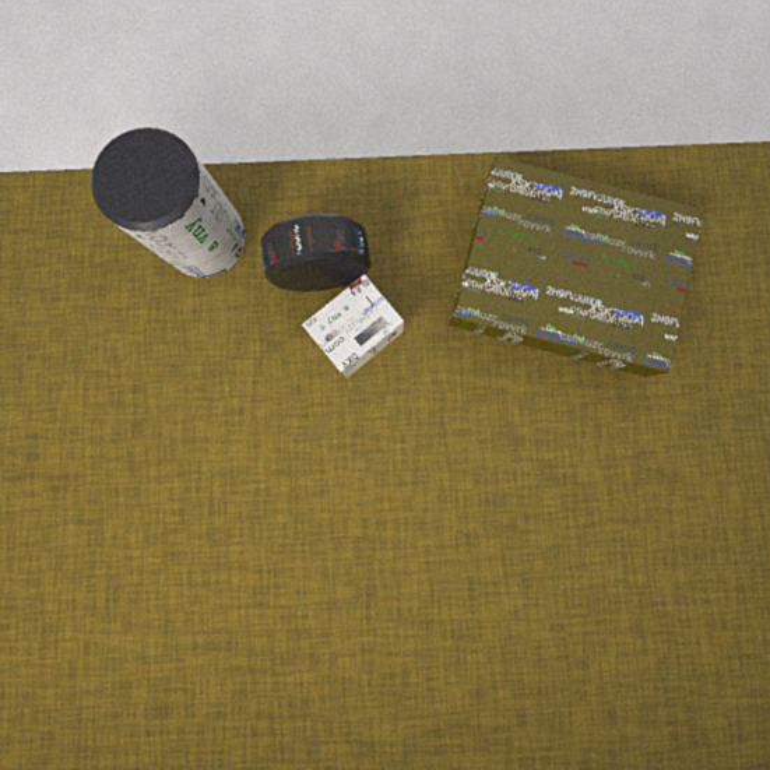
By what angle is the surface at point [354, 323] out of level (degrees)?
1
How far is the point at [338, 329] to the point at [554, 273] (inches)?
7.2
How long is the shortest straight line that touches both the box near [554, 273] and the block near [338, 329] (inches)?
1.6
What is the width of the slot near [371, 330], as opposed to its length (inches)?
0.4
